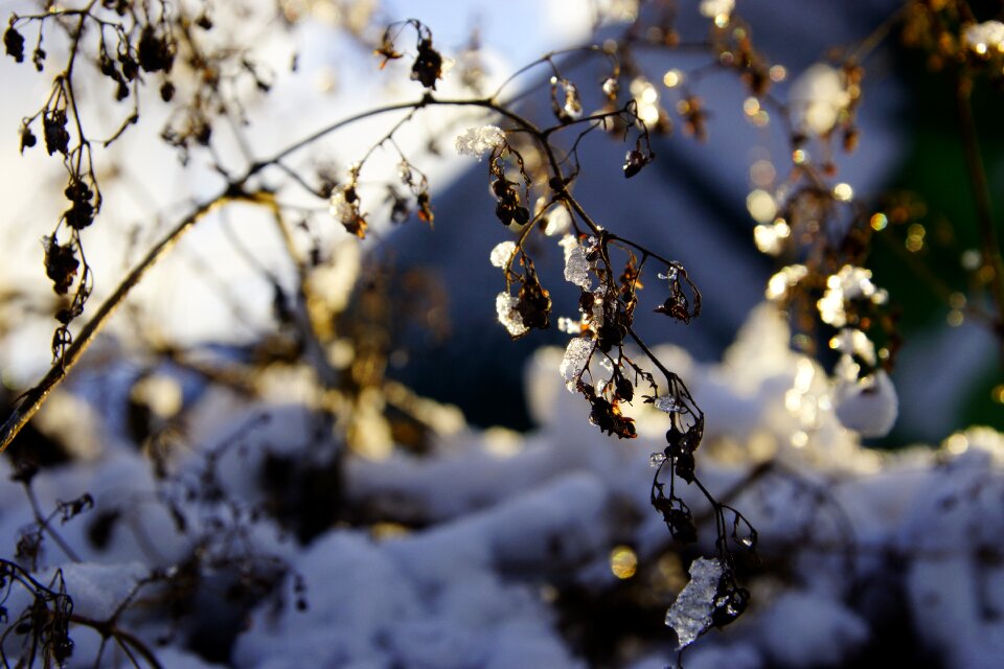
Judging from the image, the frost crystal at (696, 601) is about 1.7cm long.
